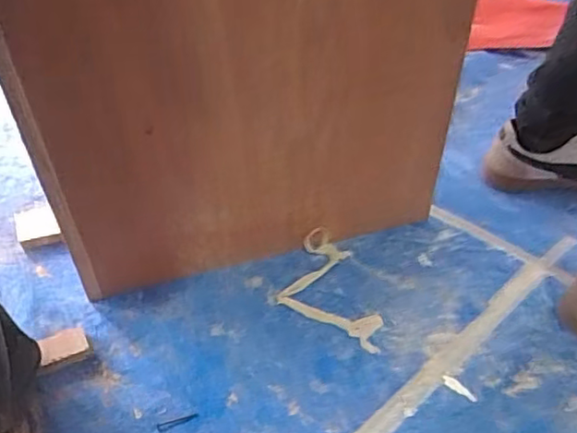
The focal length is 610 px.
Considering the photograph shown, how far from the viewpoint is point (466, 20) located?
70.9 centimetres

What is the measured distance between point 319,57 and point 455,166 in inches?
16.71

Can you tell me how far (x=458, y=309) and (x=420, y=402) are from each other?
0.159 m

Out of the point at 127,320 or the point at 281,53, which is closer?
the point at 281,53

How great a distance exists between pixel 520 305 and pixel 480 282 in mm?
60

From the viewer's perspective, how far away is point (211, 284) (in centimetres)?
80.6

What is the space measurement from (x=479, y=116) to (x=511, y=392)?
0.667 metres

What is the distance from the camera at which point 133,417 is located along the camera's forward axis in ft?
2.199

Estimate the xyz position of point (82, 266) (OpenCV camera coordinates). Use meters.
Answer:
(-0.255, 0.065, 0.761)

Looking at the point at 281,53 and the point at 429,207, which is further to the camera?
the point at 429,207

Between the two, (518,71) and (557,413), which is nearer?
(557,413)

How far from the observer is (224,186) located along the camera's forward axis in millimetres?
756

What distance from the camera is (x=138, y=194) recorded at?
722 millimetres

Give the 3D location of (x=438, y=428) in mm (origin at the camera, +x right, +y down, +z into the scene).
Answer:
(167, 237, 652)

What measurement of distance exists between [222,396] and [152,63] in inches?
14.25

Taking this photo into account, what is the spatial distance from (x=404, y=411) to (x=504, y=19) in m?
0.882

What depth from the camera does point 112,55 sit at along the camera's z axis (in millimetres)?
615

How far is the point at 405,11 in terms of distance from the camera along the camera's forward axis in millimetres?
679

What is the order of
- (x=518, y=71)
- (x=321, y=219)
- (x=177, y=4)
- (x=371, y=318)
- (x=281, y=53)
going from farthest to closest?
(x=518, y=71) > (x=321, y=219) > (x=371, y=318) > (x=281, y=53) > (x=177, y=4)

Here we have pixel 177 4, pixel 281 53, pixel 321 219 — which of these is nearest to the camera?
pixel 177 4

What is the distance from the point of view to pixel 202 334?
2.466ft

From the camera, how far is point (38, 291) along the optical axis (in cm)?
80.5

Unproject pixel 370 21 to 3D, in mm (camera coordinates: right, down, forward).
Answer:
(85, -195, 675)
